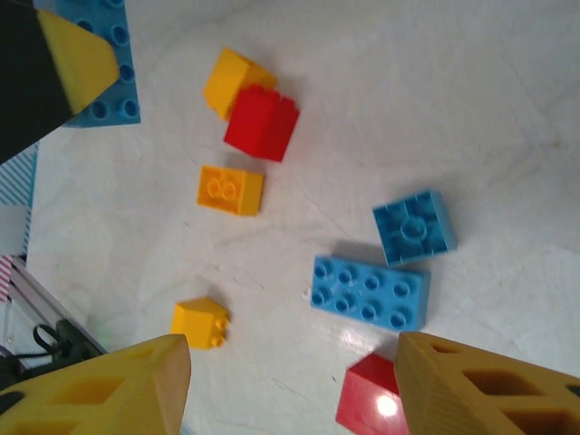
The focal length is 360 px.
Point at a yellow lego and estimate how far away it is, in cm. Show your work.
Pixel: (232, 190)
Edge pixels: (227, 211), (233, 169)
Size in the image = sqrt((233 - 227)^2 + (211 - 169)^2) = 42 px
Real size ≈ 3.1 cm
Distance = focal length * real size / size in the image = 360 * 3.1 / 42 = 26.6 cm
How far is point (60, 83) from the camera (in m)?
0.130
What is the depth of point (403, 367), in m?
0.088
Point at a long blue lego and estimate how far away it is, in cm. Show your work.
Pixel: (381, 296)
Edge pixels: (311, 286), (427, 304)
Size in the image = sqrt((427 - 311)^2 + (304 - 286)^2) = 117 px
Real size ≈ 6.5 cm
Distance = focal length * real size / size in the image = 360 * 6.5 / 117 = 20.0 cm
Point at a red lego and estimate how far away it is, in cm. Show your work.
Pixel: (265, 117)
Edge pixels: (250, 154), (274, 89)
Size in the image = sqrt((274 - 250)^2 + (154 - 89)^2) = 69 px
Real size ≈ 4.4 cm
Distance = focal length * real size / size in the image = 360 * 4.4 / 69 = 23.0 cm
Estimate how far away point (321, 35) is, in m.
0.237
